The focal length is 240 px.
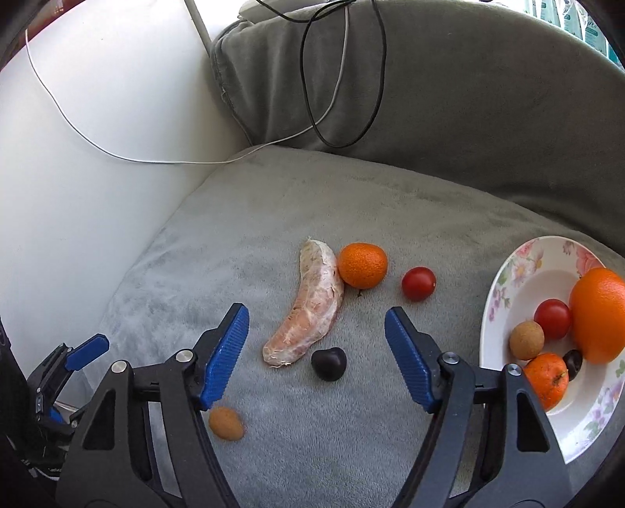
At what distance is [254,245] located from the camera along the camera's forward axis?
9.34 inches

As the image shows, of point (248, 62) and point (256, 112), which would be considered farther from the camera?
point (256, 112)

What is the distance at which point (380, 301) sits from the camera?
17.3 cm

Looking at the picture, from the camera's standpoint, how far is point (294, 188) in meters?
0.272

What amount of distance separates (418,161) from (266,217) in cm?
18.9

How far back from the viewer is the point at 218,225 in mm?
272

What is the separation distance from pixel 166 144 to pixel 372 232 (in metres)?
0.307

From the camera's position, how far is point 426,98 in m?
0.186

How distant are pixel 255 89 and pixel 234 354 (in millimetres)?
334

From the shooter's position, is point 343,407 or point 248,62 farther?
point 248,62

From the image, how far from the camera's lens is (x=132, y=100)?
207 mm

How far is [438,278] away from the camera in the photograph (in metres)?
0.169

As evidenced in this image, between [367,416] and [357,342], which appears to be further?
[357,342]

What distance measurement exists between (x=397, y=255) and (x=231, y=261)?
0.517 feet

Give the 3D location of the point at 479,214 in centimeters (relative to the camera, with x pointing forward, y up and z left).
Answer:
(18.9, 3.1, -15.8)

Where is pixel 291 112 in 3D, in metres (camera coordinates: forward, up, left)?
(0.295, 0.186, 0.030)

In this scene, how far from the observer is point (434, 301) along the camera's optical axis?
0.527 feet
